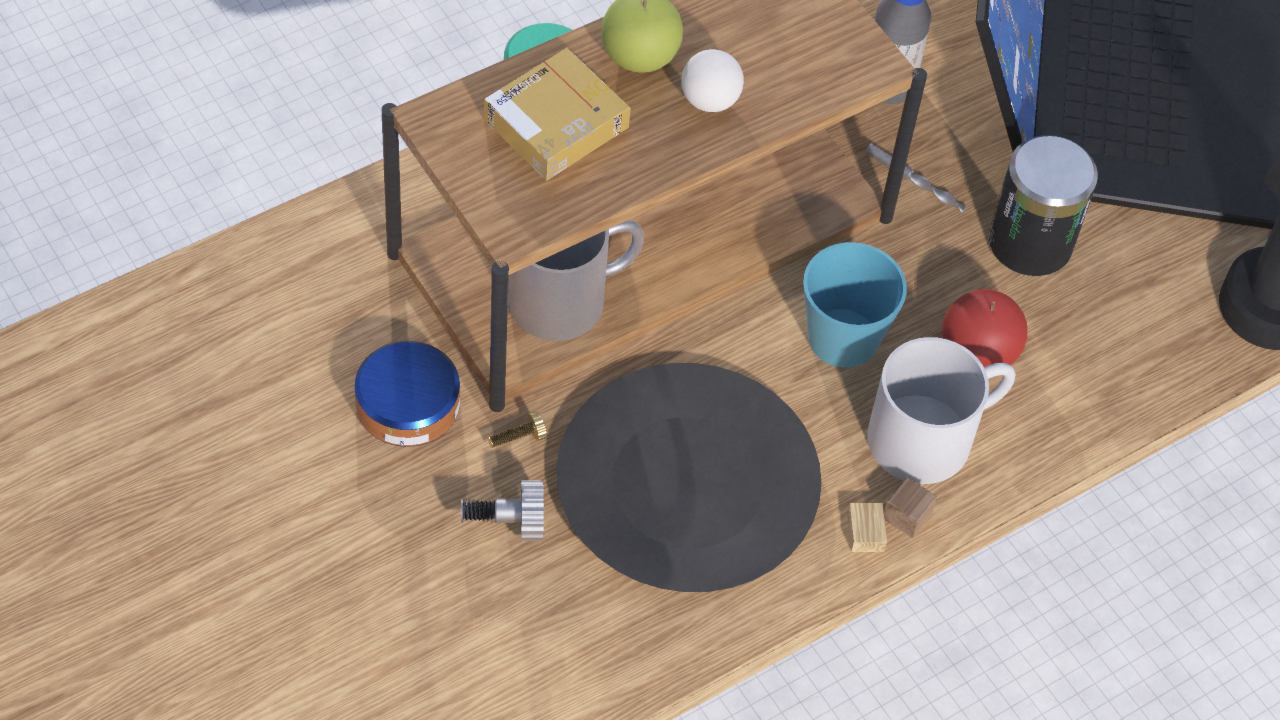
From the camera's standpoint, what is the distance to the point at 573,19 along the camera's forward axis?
3291mm

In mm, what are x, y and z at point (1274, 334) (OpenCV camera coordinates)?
(534, -21, 2163)

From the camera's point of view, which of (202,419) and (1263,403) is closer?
(202,419)

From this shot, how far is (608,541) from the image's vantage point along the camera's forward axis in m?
2.033

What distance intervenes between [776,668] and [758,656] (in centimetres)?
81.6

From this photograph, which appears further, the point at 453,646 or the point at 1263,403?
the point at 1263,403

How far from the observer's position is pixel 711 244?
2.193 metres

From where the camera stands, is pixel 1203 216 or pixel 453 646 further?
pixel 1203 216

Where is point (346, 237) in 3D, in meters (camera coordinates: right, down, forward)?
(-0.250, -0.105, 2.193)

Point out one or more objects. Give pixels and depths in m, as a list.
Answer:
- bolt (513, 510): 2.021 m
- block (867, 527): 2.049 m

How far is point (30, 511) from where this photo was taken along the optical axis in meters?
2.032

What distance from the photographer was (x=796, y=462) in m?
2.083

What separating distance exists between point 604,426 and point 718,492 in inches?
4.25

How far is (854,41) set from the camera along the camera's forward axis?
208.7 cm

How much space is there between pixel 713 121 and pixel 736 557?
34.5cm

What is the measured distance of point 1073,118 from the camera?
2295 mm

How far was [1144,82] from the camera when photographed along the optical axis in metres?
2.322

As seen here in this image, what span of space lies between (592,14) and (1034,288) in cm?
122.3
